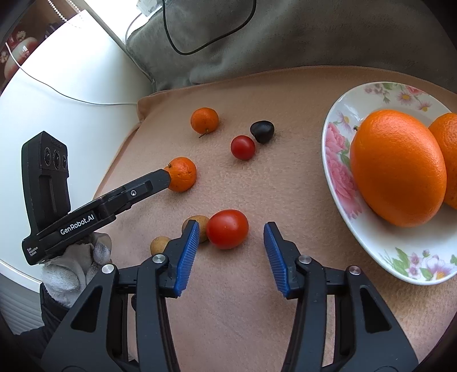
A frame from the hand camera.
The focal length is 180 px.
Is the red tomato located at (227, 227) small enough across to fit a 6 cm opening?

yes

